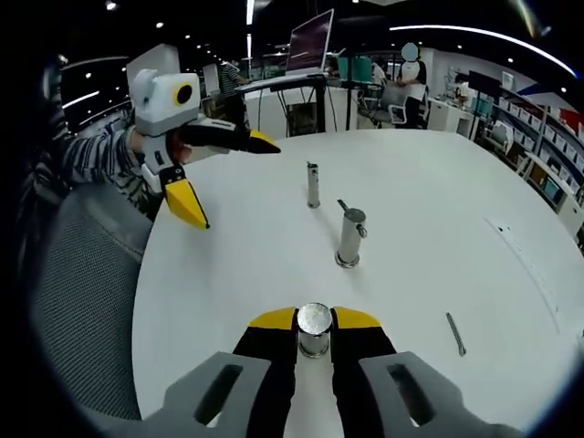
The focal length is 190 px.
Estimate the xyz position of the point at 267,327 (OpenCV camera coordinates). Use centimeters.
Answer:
(-1.8, 5.1, 8.5)

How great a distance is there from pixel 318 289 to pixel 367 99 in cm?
281.0

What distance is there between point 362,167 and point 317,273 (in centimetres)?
25.0

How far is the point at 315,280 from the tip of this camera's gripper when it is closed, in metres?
0.066

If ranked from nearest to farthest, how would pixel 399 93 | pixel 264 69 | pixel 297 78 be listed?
pixel 297 78
pixel 399 93
pixel 264 69

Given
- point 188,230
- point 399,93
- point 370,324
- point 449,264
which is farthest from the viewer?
point 399,93

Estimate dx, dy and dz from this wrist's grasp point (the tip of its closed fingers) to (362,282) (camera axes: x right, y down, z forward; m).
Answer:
(0.056, -0.002, 0.059)

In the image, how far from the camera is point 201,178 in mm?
369

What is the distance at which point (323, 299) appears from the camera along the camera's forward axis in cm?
17.4

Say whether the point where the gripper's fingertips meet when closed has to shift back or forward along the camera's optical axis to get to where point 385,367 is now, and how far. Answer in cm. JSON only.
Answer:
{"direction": "back", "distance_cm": 7.9}

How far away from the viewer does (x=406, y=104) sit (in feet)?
7.015

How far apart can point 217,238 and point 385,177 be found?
0.986 feet

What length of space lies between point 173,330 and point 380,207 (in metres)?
0.308

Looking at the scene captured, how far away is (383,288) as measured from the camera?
0.177m

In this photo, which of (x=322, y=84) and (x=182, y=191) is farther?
(x=322, y=84)

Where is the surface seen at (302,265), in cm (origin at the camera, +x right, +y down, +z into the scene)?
(-0.1, 4.5, 20.5)

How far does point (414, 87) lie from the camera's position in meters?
1.764

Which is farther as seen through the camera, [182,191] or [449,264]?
[449,264]

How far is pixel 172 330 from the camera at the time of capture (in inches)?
5.70

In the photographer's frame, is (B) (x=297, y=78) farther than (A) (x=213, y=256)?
Yes

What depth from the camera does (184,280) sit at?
0.191 metres

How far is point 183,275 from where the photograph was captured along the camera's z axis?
19.7cm

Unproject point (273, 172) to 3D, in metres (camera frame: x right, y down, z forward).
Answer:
(-0.058, -0.098, 0.357)

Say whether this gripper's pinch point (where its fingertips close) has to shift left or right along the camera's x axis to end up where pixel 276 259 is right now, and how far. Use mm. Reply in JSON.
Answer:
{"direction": "left", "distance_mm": 35}

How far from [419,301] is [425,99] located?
12.197 ft

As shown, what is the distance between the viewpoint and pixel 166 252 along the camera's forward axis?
22.3 centimetres

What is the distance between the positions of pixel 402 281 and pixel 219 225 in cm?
24.5
